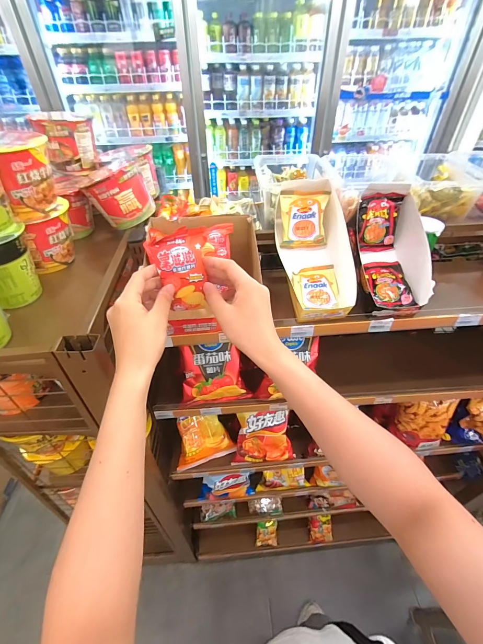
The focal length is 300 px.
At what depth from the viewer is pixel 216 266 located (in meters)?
0.377

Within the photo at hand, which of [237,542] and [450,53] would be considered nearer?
[237,542]

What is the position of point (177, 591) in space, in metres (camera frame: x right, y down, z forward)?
(-0.271, 1.141, 1.255)

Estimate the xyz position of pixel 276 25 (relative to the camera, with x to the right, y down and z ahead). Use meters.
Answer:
(0.185, -1.549, 1.553)

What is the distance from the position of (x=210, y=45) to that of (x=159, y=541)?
2.376 m

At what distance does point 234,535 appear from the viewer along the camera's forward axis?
1.325 metres

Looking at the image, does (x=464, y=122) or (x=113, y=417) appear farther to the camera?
(x=464, y=122)

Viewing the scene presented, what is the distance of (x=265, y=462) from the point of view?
30.25 inches

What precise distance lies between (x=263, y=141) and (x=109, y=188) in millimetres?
1690

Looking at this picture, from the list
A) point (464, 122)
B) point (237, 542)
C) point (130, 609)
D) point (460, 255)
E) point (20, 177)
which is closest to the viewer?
point (130, 609)

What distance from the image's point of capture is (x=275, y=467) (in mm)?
795

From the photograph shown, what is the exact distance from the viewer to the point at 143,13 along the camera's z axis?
1.487m

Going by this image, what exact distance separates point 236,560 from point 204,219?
1461mm

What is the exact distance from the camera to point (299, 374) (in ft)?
1.116

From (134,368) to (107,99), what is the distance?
202.4 centimetres

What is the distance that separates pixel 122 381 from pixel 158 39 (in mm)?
1796

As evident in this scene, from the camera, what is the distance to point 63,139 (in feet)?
2.172

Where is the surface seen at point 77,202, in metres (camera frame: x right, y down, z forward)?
(-0.356, -0.261, 0.645)

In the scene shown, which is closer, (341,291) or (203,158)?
(341,291)

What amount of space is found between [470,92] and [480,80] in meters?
0.063

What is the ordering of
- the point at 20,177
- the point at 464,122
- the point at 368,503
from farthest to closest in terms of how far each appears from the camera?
1. the point at 464,122
2. the point at 20,177
3. the point at 368,503

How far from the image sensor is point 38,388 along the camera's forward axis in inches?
21.83

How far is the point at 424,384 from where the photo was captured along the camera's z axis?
0.995m
